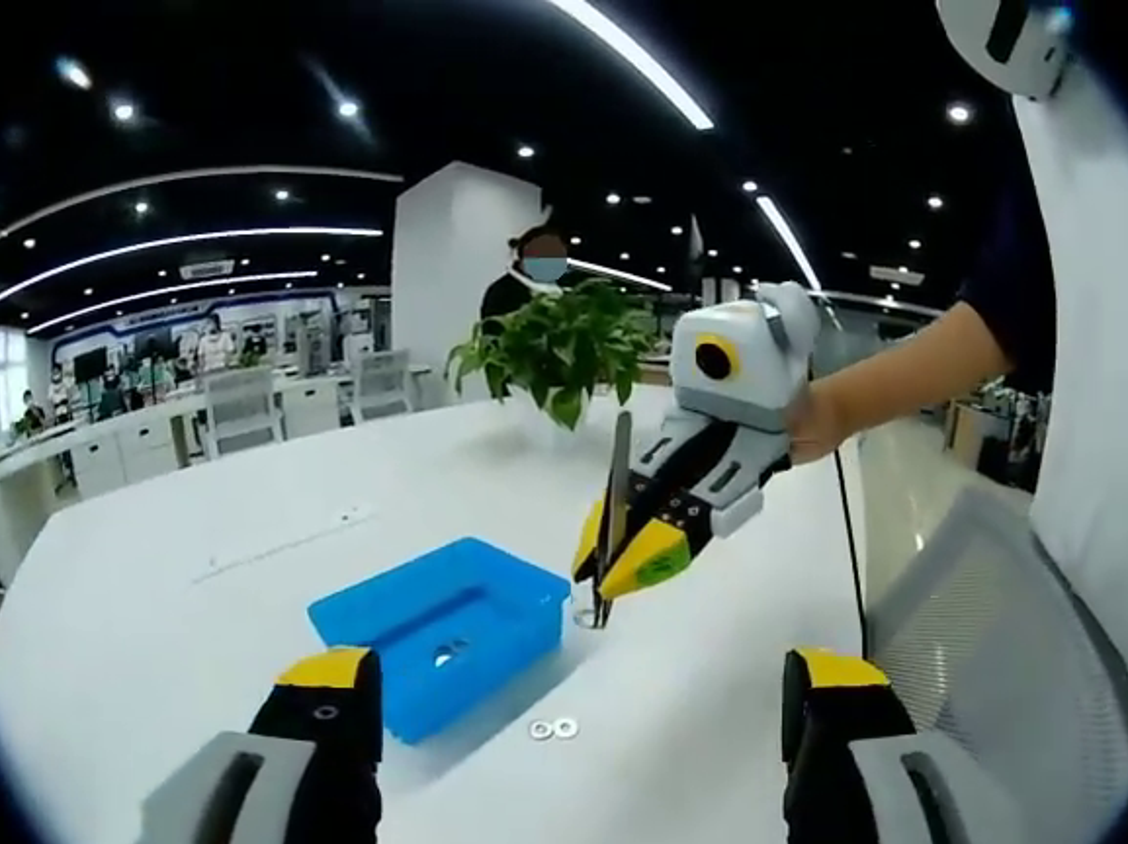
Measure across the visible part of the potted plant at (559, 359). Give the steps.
Physical size ~ 33.7 cm
Edge pixels: (490, 392), (644, 321)
Size in pixels = sqrt((644 - 490)**2 + (392 - 321)**2) = 170 px
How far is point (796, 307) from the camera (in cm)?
18.9
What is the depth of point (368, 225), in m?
3.889
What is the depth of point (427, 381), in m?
2.999
